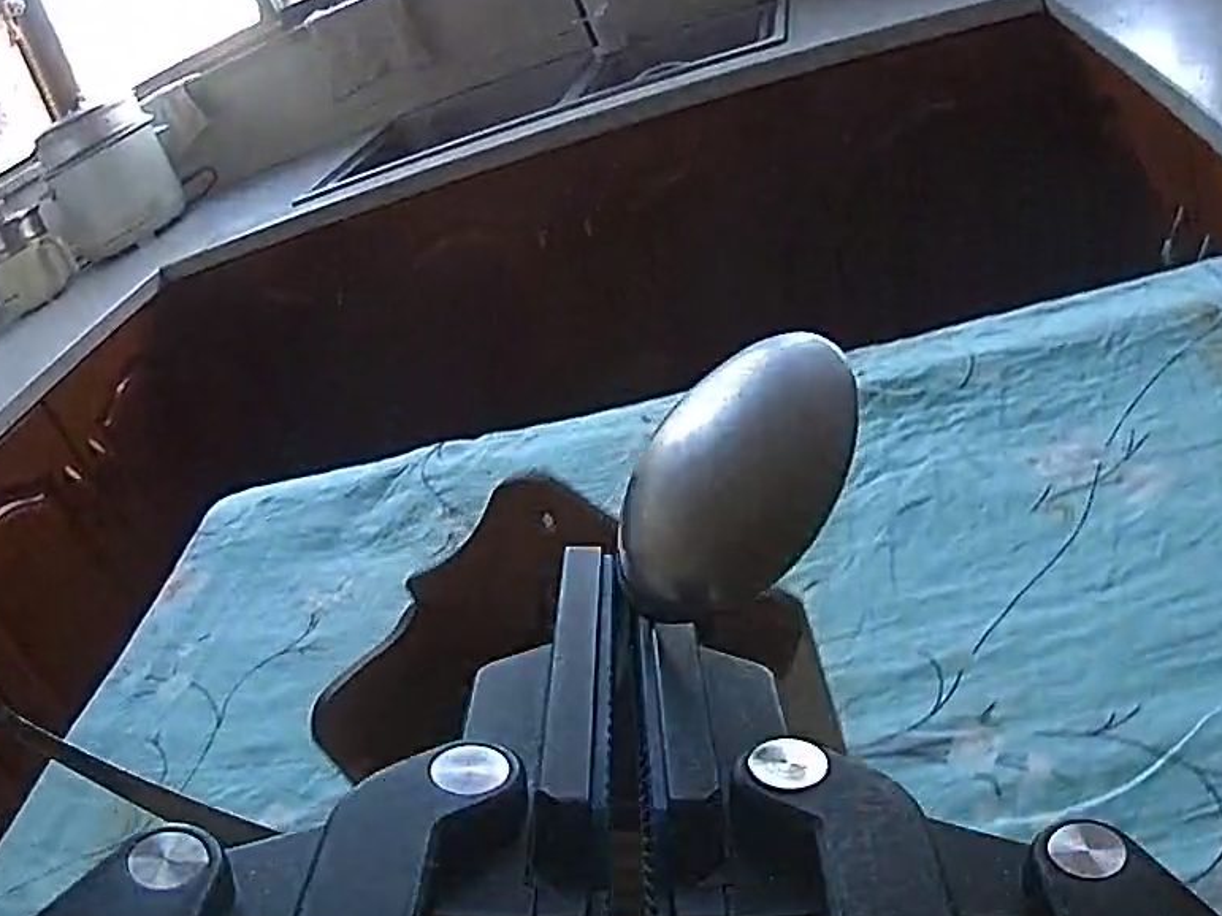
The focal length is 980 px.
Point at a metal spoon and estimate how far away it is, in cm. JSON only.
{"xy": [733, 490], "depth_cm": 9.7}
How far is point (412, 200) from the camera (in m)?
1.40
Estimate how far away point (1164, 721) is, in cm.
30.3
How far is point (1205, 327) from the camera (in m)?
0.49
